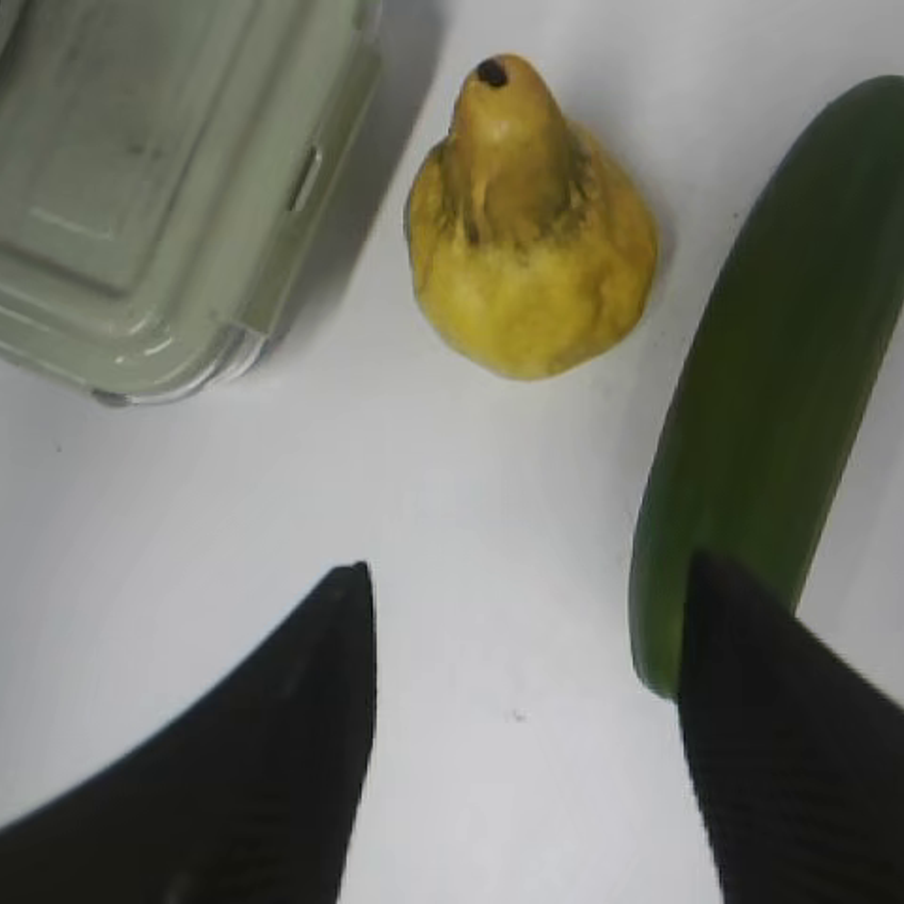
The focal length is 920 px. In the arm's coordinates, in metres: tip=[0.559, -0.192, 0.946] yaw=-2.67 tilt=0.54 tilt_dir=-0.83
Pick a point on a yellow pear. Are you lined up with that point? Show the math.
Yellow pear: pixel (532, 247)
Going straight down, the gripper lands at: (600, 550)
Offset right in the picture ~ -0.011 m
Offset up in the picture ~ 0.077 m
Picture right, in the arm's axes = (cos(yaw), sin(yaw)) = (cos(-2.67), sin(-2.67)) = (-0.891, -0.454)
Picture up, in the arm's axes = (-sin(yaw), cos(yaw)) = (0.454, -0.891)
Move = offset right * picture right + offset up * picture up = -0.011 * (-0.891, -0.454) + 0.077 * (0.454, -0.891) = (0.045, -0.064) m
Goal = tip + move = (0.559, -0.192) + (0.045, -0.064) = (0.604, -0.256) m
Length of the move = sqrt(0.045**2 + (-0.064)**2) = 0.078 m
Lined up (within 0.02 m)? 0.078 >= 0.02, so no
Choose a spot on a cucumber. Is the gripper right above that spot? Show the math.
Cucumber: pixel (795, 360)
Going straight down, the gripper lands at: (600, 550)
Offset right in the picture ~ 0.054 m
Offset up in the picture ~ 0.050 m
Picture right, in the arm's axes = (cos(yaw), sin(yaw)) = (cos(-2.67), sin(-2.67)) = (-0.891, -0.454)
Picture up, in the arm's axes = (-sin(yaw), cos(yaw)) = (0.454, -0.891)
Move = offset right * picture right + offset up * picture up = 0.054 * (-0.891, -0.454) + 0.050 * (0.454, -0.891) = (-0.025, -0.069) m
Goal = tip + move = (0.559, -0.192) + (-0.025, -0.069) = (0.534, -0.261) m
Length of the move = sqrt((-0.025)**2 + (-0.069)**2) = 0.073 m
Lined up (within 0.02 m)? 0.073 >= 0.02, so no
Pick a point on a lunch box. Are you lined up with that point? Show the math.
Lunch box: pixel (138, 170)
Going straight down, the gripper lands at: (600, 550)
Offset right in the picture ~ -0.119 m
Offset up in the picture ~ 0.106 m
Picture right, in the arm's axes = (cos(yaw), sin(yaw)) = (cos(-2.67), sin(-2.67)) = (-0.891, -0.454)
Picture up, in the arm's axes = (-sin(yaw), cos(yaw)) = (0.454, -0.891)
Move = offset right * picture right + offset up * picture up = -0.119 * (-0.891, -0.454) + 0.106 * (0.454, -0.891) = (0.154, -0.040) m
Goal = tip + move = (0.559, -0.192) + (0.154, -0.040) = (0.713, -0.232) m
Length of the move = sqrt(0.154**2 + (-0.040)**2) = 0.159 m
Lined up (within 0.02 m)? 0.159 >= 0.02, so no
